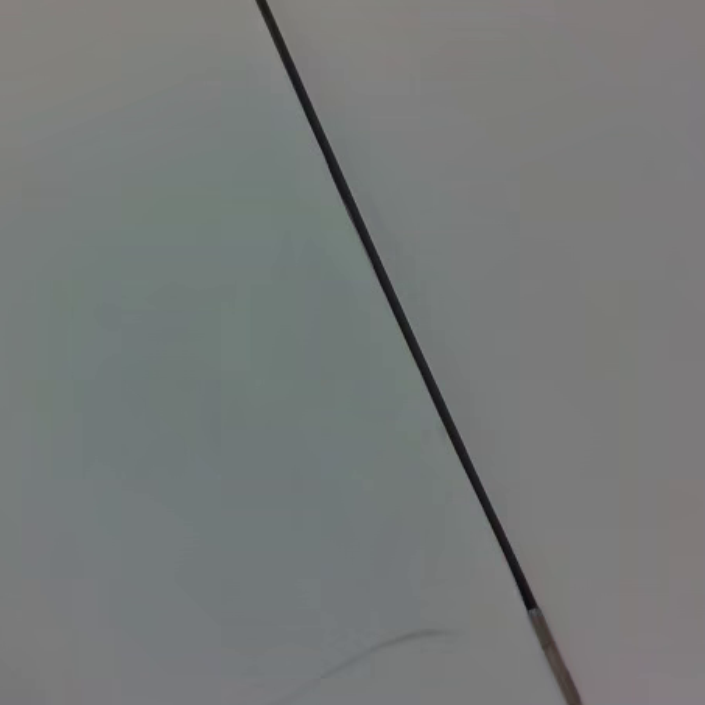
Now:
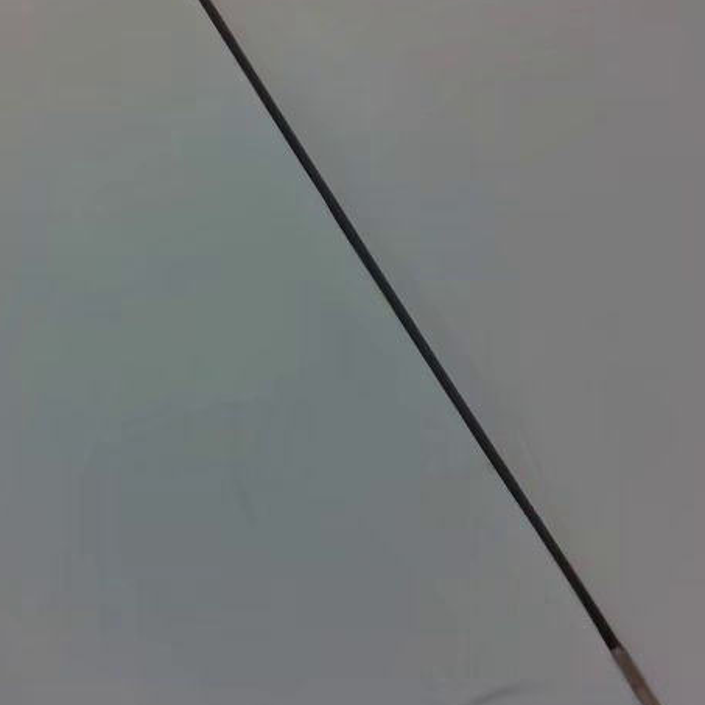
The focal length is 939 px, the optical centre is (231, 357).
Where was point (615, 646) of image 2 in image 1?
[532, 607]
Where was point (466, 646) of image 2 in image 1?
[397, 589]
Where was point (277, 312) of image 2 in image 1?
[267, 262]
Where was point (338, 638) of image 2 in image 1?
[283, 567]
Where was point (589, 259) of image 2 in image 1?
[567, 250]
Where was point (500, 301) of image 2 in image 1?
[478, 279]
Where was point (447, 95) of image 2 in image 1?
[458, 72]
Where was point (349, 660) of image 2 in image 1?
[290, 587]
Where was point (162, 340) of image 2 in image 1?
[156, 274]
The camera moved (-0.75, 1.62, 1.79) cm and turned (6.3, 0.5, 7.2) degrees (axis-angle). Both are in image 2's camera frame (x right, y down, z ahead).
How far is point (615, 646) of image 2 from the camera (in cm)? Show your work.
Same point in image 1: (532, 607)
Lens distortion: small
With the camera's turn undone = (532, 607) rotated by (-6.3, -0.5, -7.2) degrees = (570, 679)
Disparity in x = 570 - 615 = -45 px
Pixels from centre = 570 - 231 = 339 px
Depth = (focal length × move right - pixels from centre × move ahead) / disparity = (939 × (-0.75) - 339 × 1.79) / (-45) = (-704.25 - 606.81) / (-45) = -1311.06 / (-45) = 29.1 cm
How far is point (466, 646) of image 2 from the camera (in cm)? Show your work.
Same point in image 1: (397, 589)
Lens distortion: small
With the camera's turn undone = (397, 589) rotated by (-6.3, -0.5, -7.2) degrees = (429, 678)
Disparity in x = 429 - 466 = -37 px
Pixels from centre = 429 - 231 = 198 px
Depth = (focal length × move right - pixels from centre × move ahead) / disparity = (939 × (-0.75) - 198 × 1.79) / (-37) = (-704.25 - 354.42) / (-37) = -1058.67 / (-37) = 28.6 cm
